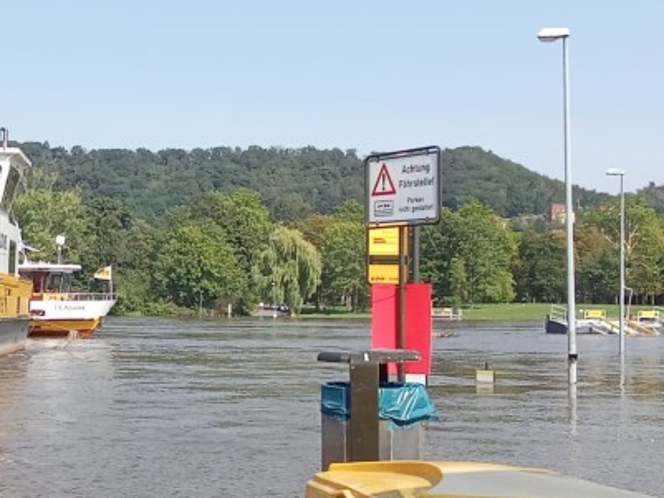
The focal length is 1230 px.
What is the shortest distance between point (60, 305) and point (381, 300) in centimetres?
3580

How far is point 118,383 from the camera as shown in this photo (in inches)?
855

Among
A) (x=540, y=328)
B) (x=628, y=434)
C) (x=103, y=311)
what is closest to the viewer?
(x=628, y=434)

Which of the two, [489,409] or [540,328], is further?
[540,328]

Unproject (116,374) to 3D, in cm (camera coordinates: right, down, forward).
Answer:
(-426, 250, 2405)

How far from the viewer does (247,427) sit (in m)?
14.5

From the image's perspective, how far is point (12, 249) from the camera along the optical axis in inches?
1288

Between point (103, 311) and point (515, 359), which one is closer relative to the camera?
point (515, 359)

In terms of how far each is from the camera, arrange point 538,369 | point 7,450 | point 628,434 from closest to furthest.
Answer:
1. point 7,450
2. point 628,434
3. point 538,369

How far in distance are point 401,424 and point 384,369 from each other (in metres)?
0.82

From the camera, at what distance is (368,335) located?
57151mm

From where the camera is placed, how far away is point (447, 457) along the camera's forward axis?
1193cm

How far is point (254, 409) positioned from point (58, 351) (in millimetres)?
17433

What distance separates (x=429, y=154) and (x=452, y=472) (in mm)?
4116

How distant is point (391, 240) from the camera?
32.0ft

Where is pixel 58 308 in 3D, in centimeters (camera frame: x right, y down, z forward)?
(-986, 216, 4365)

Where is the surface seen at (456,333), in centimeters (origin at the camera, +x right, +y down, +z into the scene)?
(589, 407, 6043)

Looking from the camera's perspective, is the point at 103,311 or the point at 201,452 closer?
the point at 201,452

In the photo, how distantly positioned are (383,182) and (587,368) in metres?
22.8

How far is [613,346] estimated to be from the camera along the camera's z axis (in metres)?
46.1

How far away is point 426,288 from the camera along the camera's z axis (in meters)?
9.15

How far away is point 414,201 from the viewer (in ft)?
28.0

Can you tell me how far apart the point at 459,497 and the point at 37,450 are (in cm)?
844
